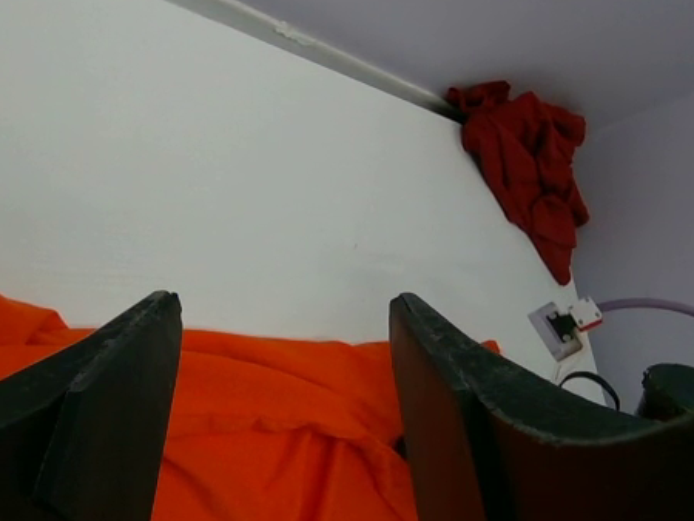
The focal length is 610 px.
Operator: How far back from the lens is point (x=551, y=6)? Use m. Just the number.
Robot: 0.625
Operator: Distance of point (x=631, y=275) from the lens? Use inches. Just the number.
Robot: 34.7
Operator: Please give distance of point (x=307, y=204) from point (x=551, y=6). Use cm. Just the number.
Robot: 34.1
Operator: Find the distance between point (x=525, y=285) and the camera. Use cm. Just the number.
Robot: 77.2
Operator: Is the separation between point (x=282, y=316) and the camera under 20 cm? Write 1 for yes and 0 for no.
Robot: 0
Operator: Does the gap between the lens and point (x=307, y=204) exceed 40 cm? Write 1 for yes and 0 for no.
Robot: 1
